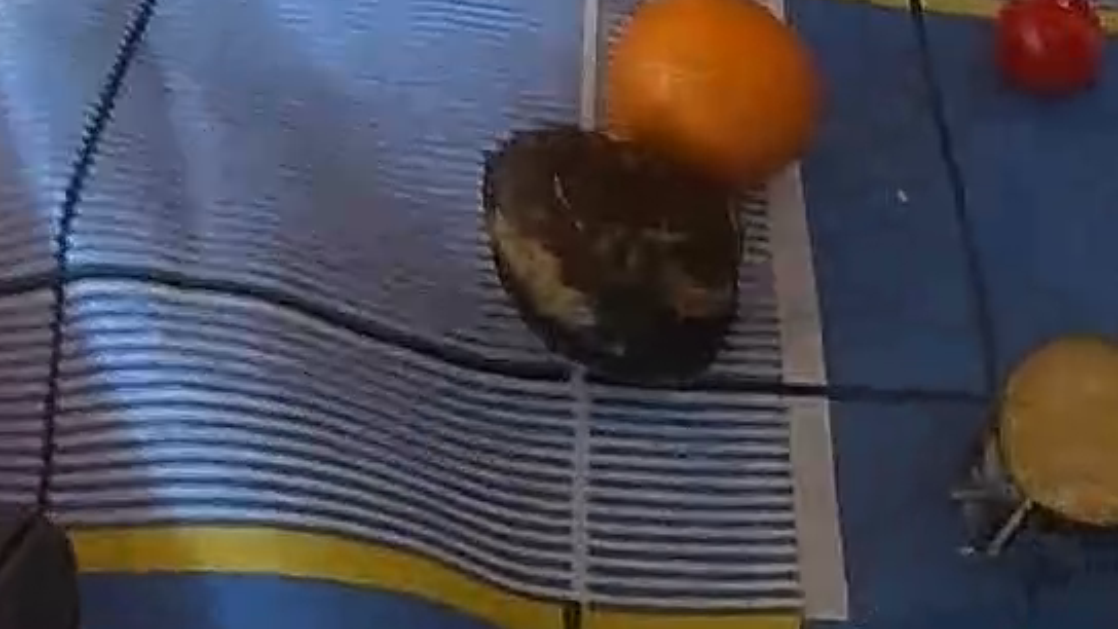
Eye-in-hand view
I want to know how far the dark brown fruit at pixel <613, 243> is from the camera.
20.1cm
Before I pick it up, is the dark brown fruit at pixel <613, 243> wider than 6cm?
no
